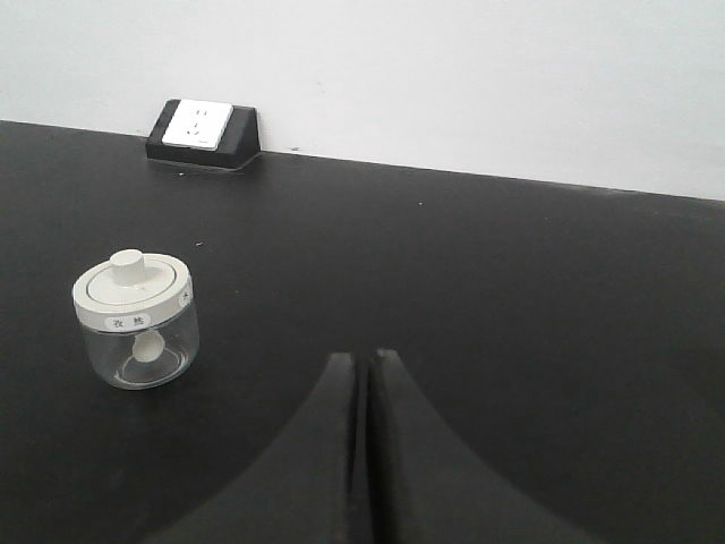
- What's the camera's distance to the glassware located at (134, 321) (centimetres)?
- 38.3 cm
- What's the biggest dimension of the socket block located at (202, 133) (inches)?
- 6.0 in
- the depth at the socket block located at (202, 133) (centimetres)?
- 82.7 cm
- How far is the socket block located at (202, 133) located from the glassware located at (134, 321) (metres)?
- 0.505 m
